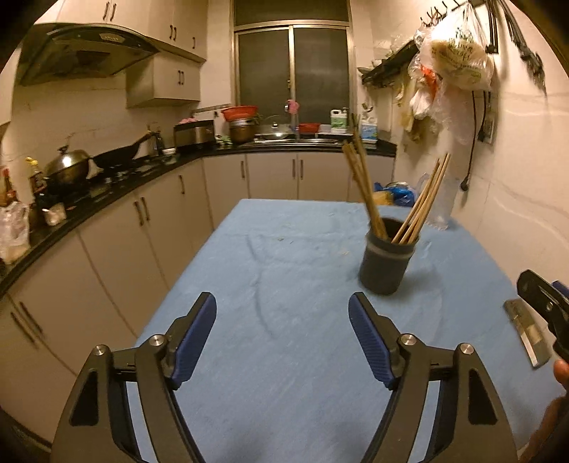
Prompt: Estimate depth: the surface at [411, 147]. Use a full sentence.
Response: The surface at [411, 147] has a depth from the camera of 3.5 ft.

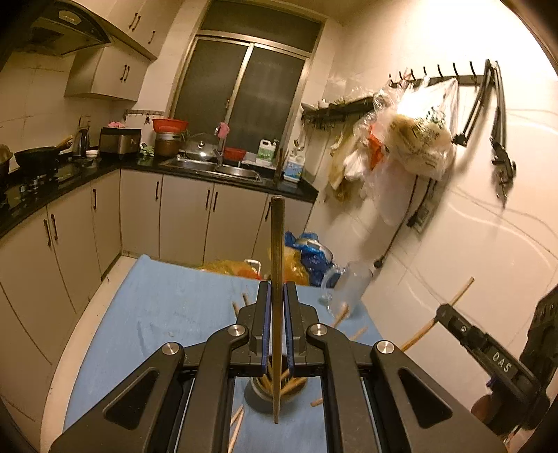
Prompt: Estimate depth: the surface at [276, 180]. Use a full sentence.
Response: The surface at [276, 180] has a depth from the camera of 5.6 ft.

